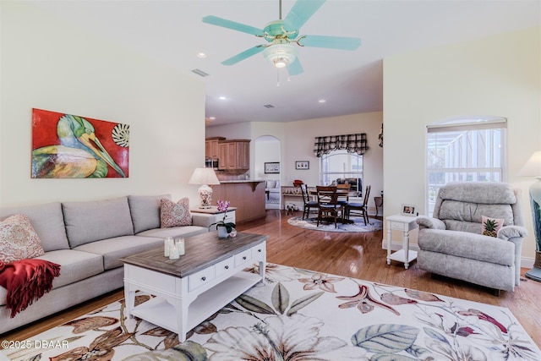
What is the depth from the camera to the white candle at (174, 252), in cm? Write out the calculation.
Edge pixels: (172, 243), (174, 259)
True size across the view ≈ 12.7 cm
Apparent size = √((174 - 172)² + (259 - 243)²) = 16 px
Focal length ≈ 250 px
Depth = focal length · true size / apparent size = 250 · 12.7 / 16 = 198.4 cm
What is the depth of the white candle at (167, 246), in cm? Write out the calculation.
Edge pixels: (168, 237), (167, 257)
True size across the view ≈ 16.6 cm
Apparent size = √((168 - 167)² + (257 - 237)²) = 20 px
Depth = focal length · true size / apparent size = 250 · 16.6 / 20 = 207.5 cm
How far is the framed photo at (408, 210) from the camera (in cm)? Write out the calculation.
Edge pixels: (400, 211), (417, 214)
True size across the view ≈ 24.8 cm
Apparent size = √((417 - 400)² + (214 - 211)²) = 17 px
Depth = focal length · true size / apparent size = 250 · 24.8 / 17 = 364.7 cm
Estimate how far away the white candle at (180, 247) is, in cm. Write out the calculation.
Edge pixels: (179, 237), (182, 255)
True size across the view ≈ 15.4 cm
Apparent size = √((182 - 179)² + (255 - 237)²) = 18 px
Depth = focal length · true size / apparent size = 250 · 15.4 / 18 = 213.9 cm
